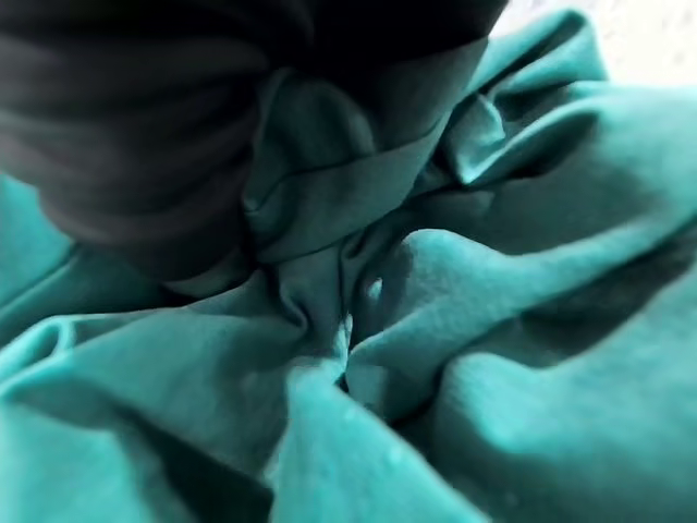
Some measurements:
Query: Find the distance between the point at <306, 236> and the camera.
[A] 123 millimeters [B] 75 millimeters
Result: [B] 75 millimeters
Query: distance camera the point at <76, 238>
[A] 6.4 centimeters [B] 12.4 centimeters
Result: [A] 6.4 centimeters
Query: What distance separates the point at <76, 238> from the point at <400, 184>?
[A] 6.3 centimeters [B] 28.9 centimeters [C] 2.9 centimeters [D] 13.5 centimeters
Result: [A] 6.3 centimeters
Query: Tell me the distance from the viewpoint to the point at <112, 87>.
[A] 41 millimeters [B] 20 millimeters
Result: [A] 41 millimeters
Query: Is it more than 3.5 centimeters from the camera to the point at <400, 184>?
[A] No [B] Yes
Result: [B] Yes
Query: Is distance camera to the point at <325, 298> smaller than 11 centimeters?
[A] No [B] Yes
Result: [B] Yes
